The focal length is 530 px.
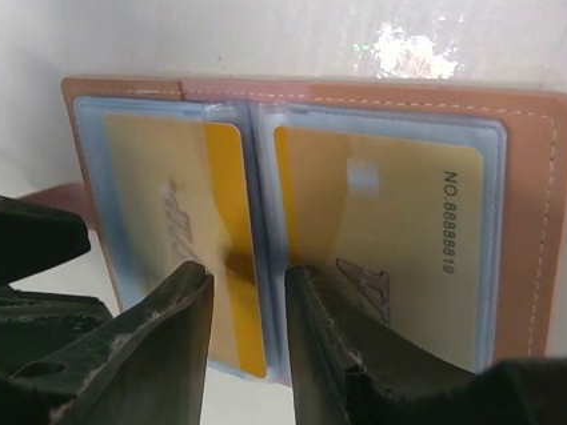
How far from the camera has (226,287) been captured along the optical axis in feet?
0.55

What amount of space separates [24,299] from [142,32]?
0.08m

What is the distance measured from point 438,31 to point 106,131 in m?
0.11

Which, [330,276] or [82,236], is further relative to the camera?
[82,236]

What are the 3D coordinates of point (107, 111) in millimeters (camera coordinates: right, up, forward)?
(-57, 33, 166)

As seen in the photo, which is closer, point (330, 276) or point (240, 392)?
point (330, 276)

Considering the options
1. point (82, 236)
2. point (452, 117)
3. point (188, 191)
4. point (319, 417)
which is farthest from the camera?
point (82, 236)

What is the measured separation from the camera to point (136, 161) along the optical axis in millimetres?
168

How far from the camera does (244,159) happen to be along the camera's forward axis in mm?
143

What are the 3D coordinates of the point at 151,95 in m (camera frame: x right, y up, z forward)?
(-0.040, 0.036, 0.156)

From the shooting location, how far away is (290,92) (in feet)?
0.43

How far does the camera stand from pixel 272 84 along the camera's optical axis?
133mm

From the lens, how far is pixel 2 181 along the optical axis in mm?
238

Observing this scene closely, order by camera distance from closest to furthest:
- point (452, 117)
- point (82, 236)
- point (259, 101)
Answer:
point (452, 117)
point (259, 101)
point (82, 236)

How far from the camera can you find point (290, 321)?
0.468ft

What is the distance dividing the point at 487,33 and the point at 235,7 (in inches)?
2.41

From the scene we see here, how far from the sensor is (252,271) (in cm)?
15.8

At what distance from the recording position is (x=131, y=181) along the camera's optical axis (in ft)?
0.57

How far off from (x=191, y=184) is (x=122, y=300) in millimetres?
77

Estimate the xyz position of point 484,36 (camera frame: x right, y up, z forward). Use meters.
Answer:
(0.039, 0.034, 0.102)

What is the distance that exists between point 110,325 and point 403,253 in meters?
0.07
